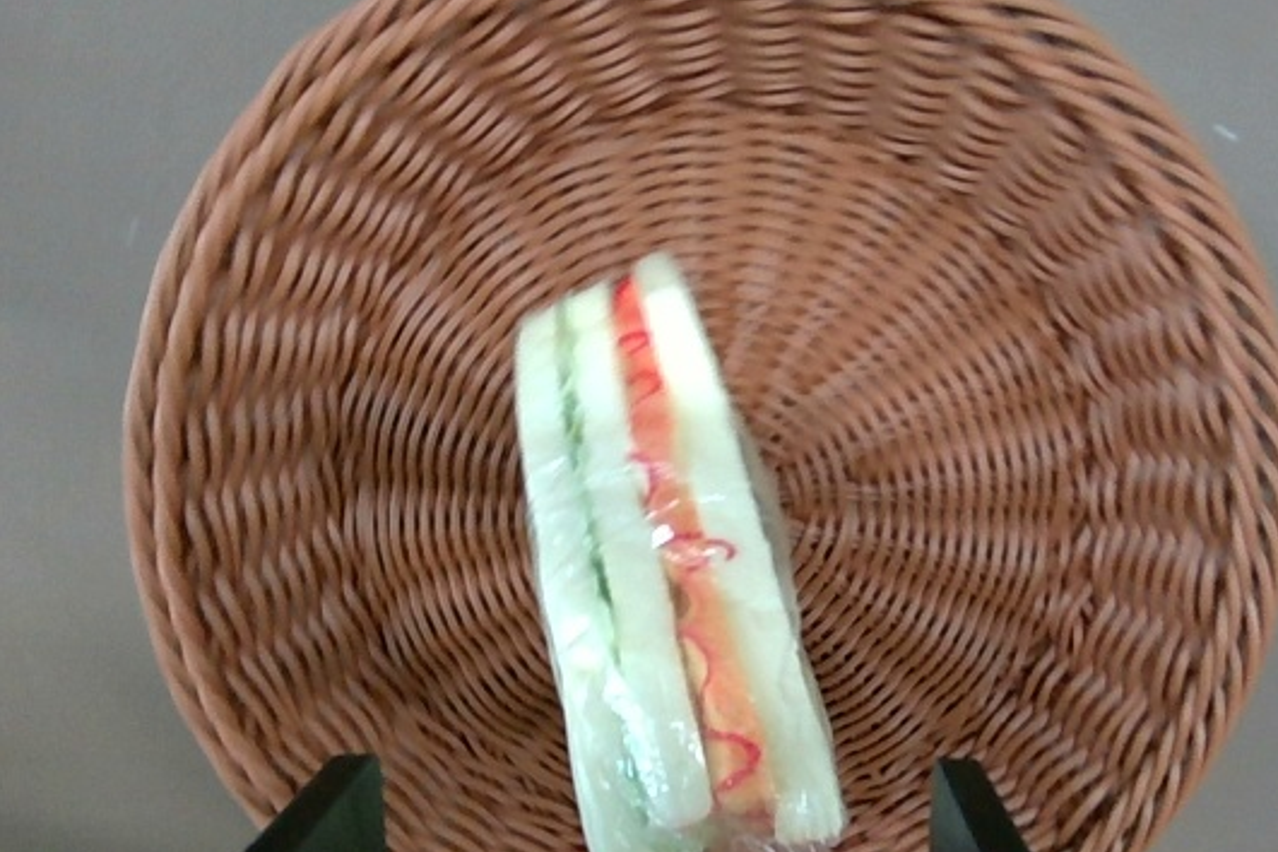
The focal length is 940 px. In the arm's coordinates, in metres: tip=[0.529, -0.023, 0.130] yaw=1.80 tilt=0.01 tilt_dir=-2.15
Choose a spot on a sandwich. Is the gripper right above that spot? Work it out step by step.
Sandwich: pixel (670, 607)
Where the gripper would land: (670, 729)
Error right in the picture ≈ -0.001 m
Error up in the picture ≈ 0.020 m
Picture right, in the arm's axes = (cos(yaw), sin(yaw)) = (cos(1.80), sin(1.80)) = (-0.227, 0.974)
Picture up, in the arm's axes = (-sin(yaw), cos(yaw)) = (-0.974, -0.227)
Move = error right × picture right + error up × picture up = -0.001 × (-0.227, 0.974) + 0.020 × (-0.974, -0.227) = (-0.019, -0.006) m
New position = tip + move = (0.529, -0.023) + (-0.019, -0.006) = (0.510, -0.029) m
Distance to move = √((-0.019)² + (-0.006)²) = 0.01992 m
Lined up (within 0.02 m)? 0.01992 < 0.02, so yes
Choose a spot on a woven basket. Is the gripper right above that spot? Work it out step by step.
Woven basket: pixel (1040, 364)
Where the gripper would land: (670, 729)
Error right in the picture ≈ 0.100 m
Error up in the picture ≈ 0.065 m
Picture right, in the arm's axes = (cos(yaw), sin(yaw)) = (cos(1.80), sin(1.80)) = (-0.227, 0.974)
Picture up, in the arm's axes = (-sin(yaw), cos(yaw)) = (-0.974, -0.227)
Move = error right × picture right + error up × picture up = 0.100 × (-0.227, 0.974) + 0.065 × (-0.974, -0.227) = (-0.086, 0.083) m
New position = tip + move = (0.529, -0.023) + (-0.086, 0.083) = (0.443, 0.060) m
Distance to move = √((-0.086)² + 0.083²) = 0.120 m
Lined up (within 0.02 m)? 0.120 ≥ 0.02, so no
